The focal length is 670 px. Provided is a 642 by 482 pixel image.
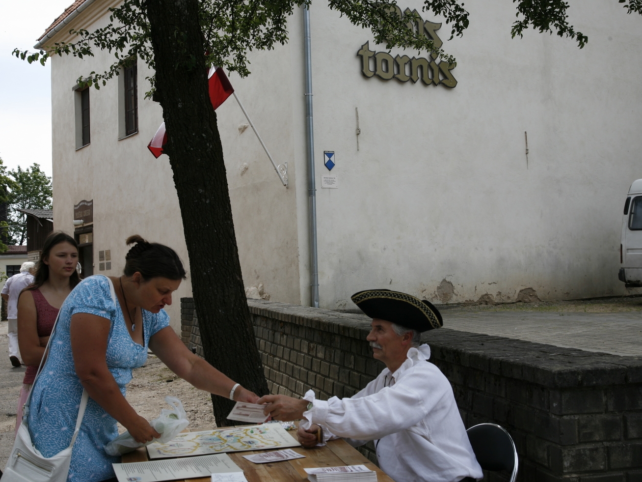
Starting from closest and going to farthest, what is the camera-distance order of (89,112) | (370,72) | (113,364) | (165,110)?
(113,364)
(165,110)
(370,72)
(89,112)

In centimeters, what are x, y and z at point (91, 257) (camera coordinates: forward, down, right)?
(1909, 47, -662)

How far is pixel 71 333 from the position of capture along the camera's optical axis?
8.26 ft

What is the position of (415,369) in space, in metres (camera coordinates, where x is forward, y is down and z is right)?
(2.86, 0.55, 0.41)

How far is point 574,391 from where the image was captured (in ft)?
10.3

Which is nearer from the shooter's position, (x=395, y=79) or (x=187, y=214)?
(x=187, y=214)

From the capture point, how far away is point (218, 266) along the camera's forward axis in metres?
4.69

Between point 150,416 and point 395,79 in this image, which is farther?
point 395,79

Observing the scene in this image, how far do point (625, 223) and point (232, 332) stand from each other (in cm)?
1086

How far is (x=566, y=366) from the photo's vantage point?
3.14m

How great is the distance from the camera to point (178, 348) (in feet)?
10.4

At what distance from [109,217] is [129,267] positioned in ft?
51.5

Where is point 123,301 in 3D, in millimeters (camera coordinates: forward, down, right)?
(2750, 250, -818)

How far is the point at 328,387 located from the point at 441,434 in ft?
11.6

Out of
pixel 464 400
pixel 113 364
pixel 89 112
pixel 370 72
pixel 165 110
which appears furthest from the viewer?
pixel 89 112

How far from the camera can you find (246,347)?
4.77 meters

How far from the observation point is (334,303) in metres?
11.2

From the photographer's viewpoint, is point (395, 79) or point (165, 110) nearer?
point (165, 110)

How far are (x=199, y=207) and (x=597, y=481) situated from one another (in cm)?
294

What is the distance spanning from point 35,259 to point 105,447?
91.6ft

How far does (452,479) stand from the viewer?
9.29 feet

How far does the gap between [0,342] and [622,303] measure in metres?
15.9

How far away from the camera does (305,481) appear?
246 centimetres
